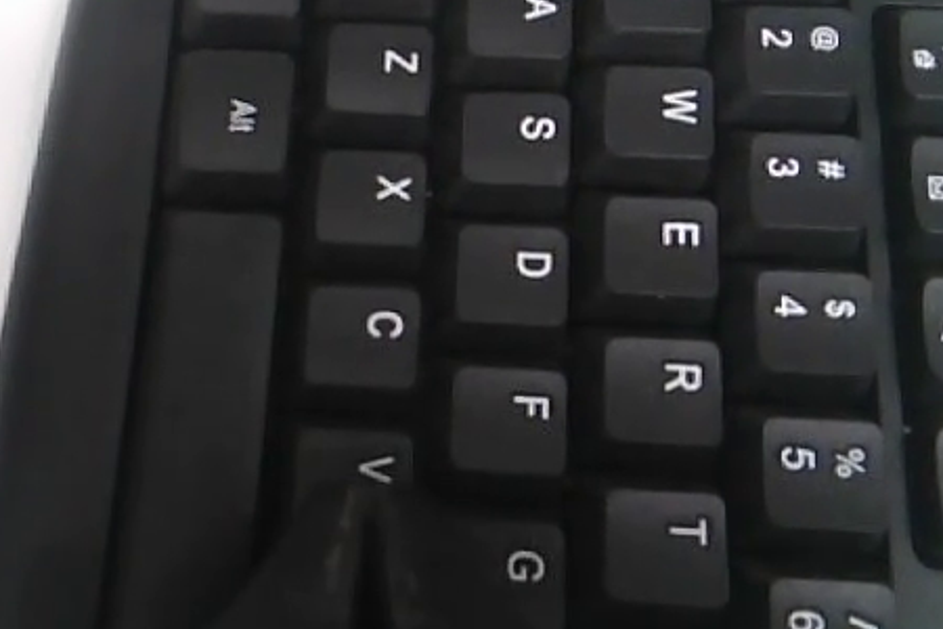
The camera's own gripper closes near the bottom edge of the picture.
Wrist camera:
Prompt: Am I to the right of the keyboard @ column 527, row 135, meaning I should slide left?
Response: No

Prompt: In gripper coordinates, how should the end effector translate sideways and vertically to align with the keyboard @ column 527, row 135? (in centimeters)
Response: right by 2.2, then up by 4.9

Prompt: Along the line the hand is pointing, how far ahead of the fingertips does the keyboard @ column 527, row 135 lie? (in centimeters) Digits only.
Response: 3.9

